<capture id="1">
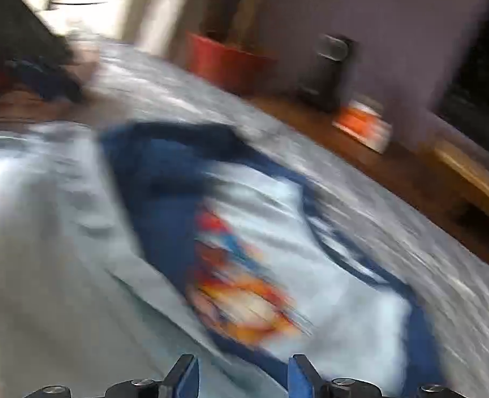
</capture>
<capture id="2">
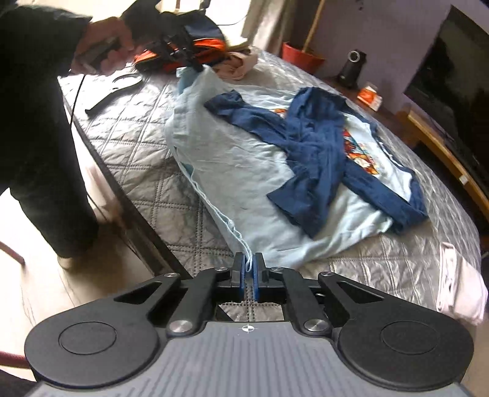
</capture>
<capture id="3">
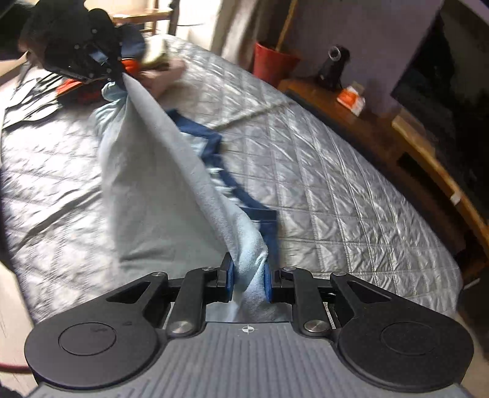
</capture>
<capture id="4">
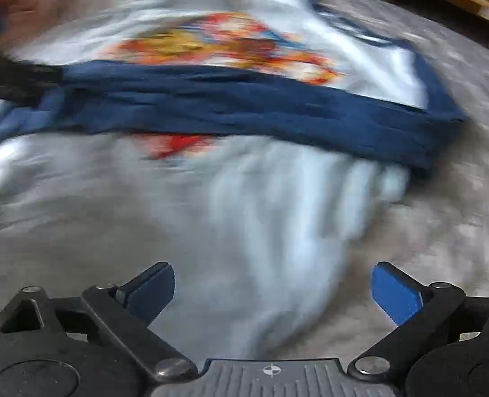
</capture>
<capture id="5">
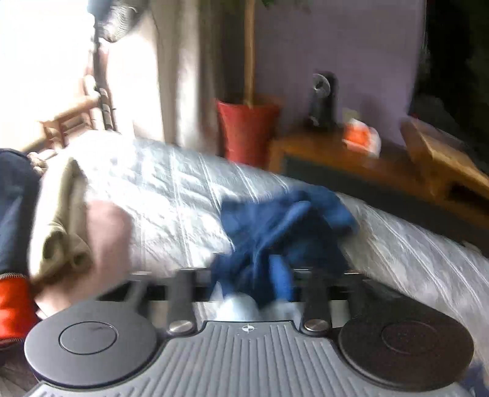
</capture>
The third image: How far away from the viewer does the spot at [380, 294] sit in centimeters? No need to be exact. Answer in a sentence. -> It's about 7cm away.
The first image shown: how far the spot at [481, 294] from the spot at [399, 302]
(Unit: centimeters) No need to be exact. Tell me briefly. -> Close to 17cm.
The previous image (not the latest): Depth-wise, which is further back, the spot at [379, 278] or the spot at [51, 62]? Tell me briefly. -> The spot at [51, 62], I'd say.
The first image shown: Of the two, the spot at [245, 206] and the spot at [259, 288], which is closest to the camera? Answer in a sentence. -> That would be the spot at [259, 288].
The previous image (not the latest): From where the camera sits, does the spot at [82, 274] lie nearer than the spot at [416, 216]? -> Yes
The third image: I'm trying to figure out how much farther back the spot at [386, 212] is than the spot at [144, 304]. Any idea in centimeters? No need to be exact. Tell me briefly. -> By about 30cm.
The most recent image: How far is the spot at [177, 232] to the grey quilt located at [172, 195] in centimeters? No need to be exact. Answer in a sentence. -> It's about 6cm.
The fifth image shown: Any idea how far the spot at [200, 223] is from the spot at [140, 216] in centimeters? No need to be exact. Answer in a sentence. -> It comes to 7cm.
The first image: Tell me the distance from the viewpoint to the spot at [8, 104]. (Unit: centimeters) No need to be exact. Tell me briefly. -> Roughly 33cm.
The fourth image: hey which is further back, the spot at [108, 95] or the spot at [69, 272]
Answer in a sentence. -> The spot at [108, 95] lies farther out.
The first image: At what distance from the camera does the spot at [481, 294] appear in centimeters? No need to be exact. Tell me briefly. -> Depth: 34cm.
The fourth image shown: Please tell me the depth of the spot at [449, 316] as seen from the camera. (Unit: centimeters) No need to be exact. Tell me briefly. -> 7cm, roughly.
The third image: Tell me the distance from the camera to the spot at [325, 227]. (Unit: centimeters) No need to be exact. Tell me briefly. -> About 29cm from the camera.
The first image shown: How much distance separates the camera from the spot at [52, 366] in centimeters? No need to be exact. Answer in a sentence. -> That's 14cm.
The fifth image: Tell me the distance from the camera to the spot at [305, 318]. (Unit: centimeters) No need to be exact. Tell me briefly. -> 6cm or so.
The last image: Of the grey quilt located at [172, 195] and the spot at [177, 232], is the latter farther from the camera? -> No
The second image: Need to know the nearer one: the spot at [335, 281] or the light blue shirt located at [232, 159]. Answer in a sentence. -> The spot at [335, 281] is nearer the lens.
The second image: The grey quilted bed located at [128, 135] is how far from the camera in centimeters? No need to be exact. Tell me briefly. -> 24cm.
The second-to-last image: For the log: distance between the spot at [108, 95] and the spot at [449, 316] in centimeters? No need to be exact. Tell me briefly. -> roughly 25cm
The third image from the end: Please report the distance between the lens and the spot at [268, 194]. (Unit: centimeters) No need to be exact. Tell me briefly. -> 30cm or so.
